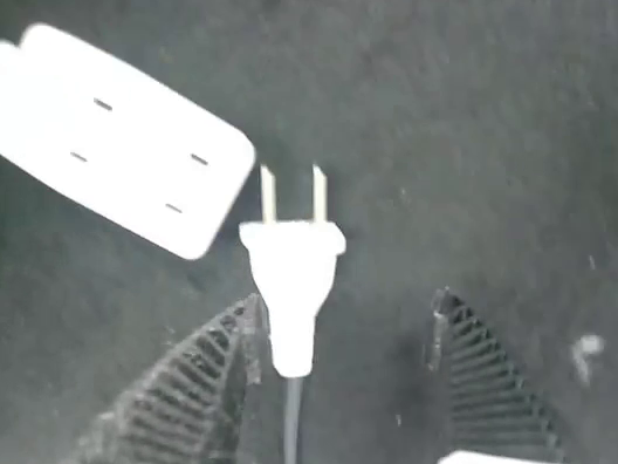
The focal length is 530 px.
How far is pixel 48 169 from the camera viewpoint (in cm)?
11.4

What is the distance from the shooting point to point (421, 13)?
13.3 centimetres

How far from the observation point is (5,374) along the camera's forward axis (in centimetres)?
14.0

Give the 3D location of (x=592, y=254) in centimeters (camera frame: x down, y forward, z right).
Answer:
(0.7, 15.2, 8.1)

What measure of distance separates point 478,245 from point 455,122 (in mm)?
34

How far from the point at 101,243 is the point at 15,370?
4.2 centimetres

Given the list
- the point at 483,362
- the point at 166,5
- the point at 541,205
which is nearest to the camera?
the point at 483,362

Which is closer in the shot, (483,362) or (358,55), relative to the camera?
(483,362)

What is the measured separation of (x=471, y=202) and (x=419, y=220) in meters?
0.01

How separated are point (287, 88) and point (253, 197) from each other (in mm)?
28

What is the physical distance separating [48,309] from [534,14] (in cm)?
14.5

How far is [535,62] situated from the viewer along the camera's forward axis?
139 mm

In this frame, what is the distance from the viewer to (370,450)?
156mm

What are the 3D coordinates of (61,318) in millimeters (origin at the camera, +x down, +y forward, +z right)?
(22, 138, -64)

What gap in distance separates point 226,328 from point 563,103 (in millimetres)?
105

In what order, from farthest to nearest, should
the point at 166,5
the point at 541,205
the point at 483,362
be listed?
the point at 541,205, the point at 166,5, the point at 483,362

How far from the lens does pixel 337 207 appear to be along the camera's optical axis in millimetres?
140

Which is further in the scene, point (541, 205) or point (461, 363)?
point (541, 205)

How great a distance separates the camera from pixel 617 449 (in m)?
0.17

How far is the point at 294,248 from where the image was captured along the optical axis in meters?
0.12

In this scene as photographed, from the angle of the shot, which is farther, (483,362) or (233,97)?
(233,97)

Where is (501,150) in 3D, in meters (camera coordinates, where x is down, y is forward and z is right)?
(-0.022, 0.142, 0.051)

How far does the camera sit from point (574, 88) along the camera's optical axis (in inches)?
5.57
